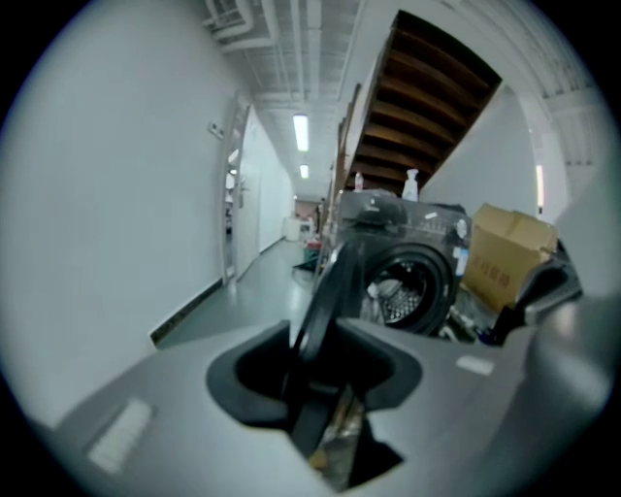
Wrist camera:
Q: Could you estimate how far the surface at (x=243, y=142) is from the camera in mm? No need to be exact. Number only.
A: 1225
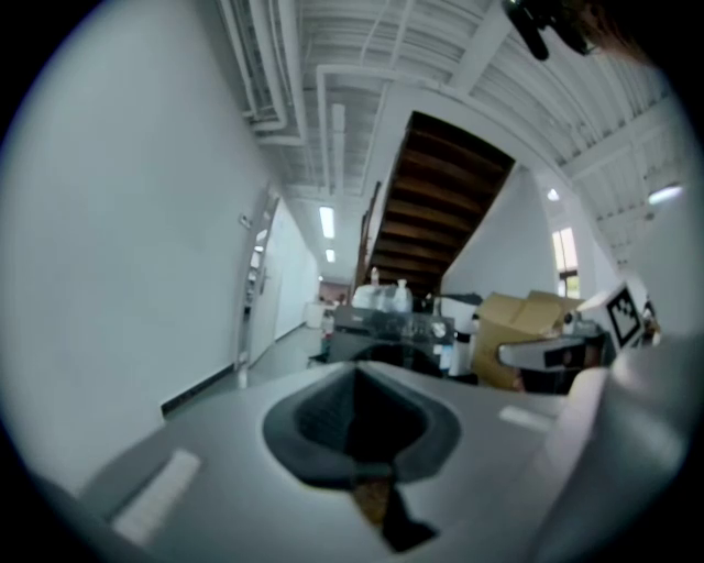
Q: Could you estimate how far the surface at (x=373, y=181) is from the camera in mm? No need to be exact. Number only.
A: 1898
